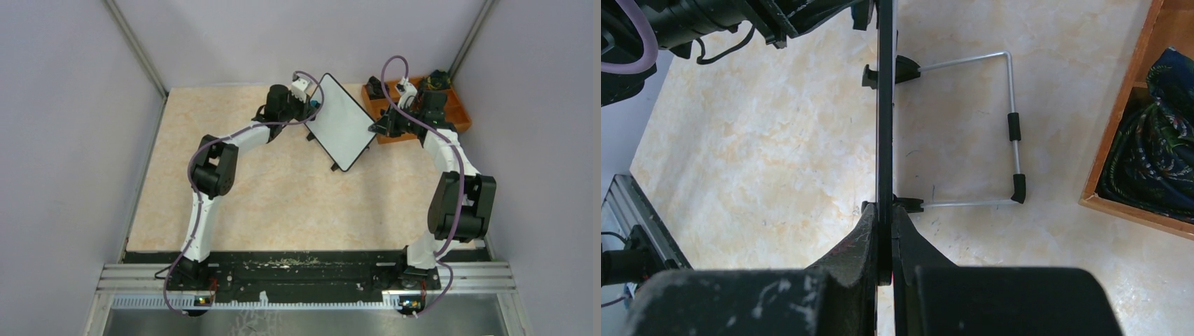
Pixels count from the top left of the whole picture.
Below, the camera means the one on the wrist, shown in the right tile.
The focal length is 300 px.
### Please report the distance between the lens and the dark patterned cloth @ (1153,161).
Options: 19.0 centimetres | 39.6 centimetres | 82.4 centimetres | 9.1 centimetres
19.0 centimetres

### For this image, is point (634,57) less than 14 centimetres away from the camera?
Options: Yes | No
No

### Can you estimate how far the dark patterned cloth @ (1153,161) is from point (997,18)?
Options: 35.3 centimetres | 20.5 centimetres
20.5 centimetres

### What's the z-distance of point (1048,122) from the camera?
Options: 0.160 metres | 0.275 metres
0.275 metres

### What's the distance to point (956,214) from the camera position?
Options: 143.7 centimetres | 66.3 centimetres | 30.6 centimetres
30.6 centimetres

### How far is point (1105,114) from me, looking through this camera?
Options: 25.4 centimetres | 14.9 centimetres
25.4 centimetres

